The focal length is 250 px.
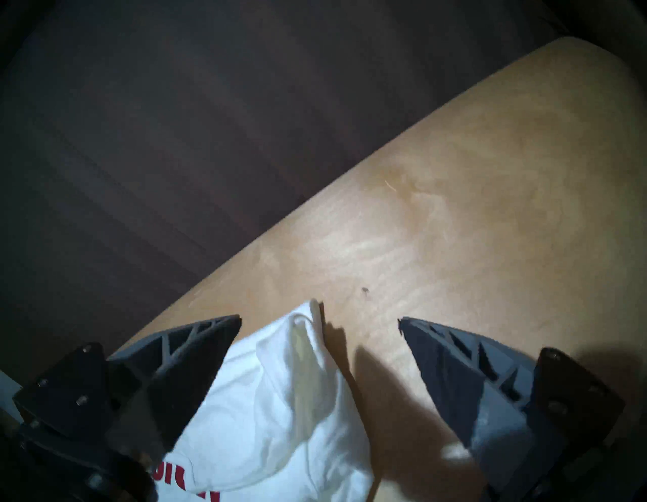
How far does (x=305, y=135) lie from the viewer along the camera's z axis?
764 mm

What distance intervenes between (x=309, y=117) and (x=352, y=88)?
0.498 feet

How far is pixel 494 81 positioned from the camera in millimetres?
244

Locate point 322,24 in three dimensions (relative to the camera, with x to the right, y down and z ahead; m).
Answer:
(0.007, -0.590, 0.562)

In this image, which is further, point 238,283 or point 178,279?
point 178,279

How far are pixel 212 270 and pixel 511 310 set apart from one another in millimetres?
1171

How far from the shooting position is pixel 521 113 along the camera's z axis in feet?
0.634

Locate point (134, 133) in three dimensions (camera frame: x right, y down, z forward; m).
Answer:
(-0.598, -0.372, 0.697)

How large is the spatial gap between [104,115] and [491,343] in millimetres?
1039

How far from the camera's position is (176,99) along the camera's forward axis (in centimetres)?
65.1

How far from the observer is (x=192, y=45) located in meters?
0.561

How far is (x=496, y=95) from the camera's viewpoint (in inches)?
9.01

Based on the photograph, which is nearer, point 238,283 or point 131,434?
point 131,434

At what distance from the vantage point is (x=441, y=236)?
18.1cm

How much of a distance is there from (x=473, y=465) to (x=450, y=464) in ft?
0.038

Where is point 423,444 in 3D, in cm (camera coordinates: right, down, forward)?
(5.4, 10.2, 11.2)

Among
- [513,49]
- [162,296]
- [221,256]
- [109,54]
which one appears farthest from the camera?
[162,296]

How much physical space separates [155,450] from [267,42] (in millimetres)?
808

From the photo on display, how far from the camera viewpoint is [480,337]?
7.7 centimetres

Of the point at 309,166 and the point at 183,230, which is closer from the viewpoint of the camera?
the point at 309,166

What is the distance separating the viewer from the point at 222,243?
102.9 cm

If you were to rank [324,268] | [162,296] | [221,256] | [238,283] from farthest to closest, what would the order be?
1. [162,296]
2. [221,256]
3. [238,283]
4. [324,268]
